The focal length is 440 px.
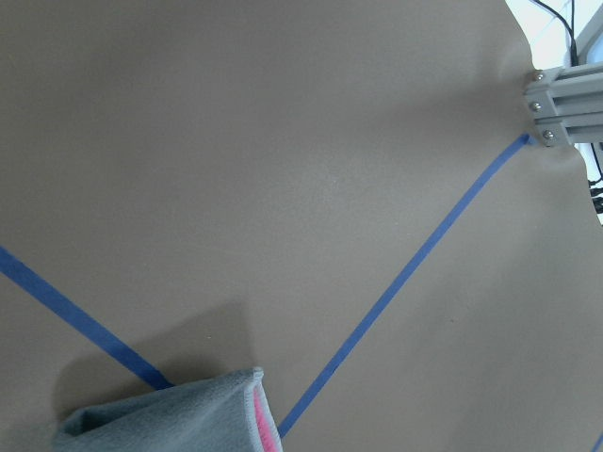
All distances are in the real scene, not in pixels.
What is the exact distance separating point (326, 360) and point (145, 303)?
0.142 metres

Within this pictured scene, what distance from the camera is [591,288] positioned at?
483 mm

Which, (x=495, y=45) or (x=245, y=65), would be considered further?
(x=495, y=45)

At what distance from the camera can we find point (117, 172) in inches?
9.86

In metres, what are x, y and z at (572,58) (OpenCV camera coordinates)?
(0.365, -0.228, 0.586)

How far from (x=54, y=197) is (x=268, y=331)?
0.520 ft

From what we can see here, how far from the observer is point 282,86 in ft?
0.951

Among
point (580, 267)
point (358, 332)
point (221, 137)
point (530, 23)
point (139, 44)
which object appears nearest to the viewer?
point (139, 44)

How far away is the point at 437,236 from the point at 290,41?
0.196m

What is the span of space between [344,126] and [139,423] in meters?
0.230

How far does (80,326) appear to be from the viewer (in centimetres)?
25.1

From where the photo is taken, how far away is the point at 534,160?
41.3 centimetres

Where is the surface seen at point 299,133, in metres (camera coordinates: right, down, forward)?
(-0.002, -0.065, 0.299)

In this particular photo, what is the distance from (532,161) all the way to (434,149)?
123 mm

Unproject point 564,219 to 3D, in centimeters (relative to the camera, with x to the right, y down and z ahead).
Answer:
(26.9, -0.8, 44.6)

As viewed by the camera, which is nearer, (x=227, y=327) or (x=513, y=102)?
(x=227, y=327)

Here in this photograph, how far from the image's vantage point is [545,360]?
0.460 meters

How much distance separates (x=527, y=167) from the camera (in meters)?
0.409

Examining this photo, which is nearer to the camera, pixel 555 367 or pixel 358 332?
pixel 358 332

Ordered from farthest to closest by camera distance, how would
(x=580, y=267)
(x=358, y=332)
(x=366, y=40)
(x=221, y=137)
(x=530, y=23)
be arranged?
1. (x=530, y=23)
2. (x=580, y=267)
3. (x=358, y=332)
4. (x=366, y=40)
5. (x=221, y=137)

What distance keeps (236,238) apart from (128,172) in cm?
7.7

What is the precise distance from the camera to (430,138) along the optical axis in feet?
1.157

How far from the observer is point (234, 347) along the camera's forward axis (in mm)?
296
